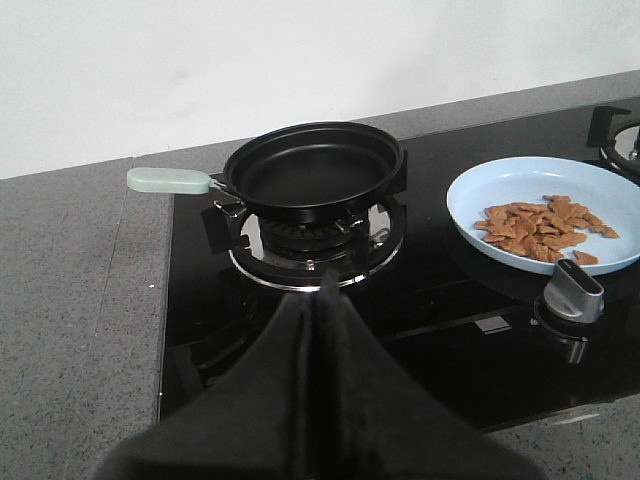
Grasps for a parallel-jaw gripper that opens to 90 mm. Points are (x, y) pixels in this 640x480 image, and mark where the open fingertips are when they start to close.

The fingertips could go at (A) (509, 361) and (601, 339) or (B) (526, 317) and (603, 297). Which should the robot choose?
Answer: B

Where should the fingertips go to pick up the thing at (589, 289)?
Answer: [[522, 317], [606, 297]]

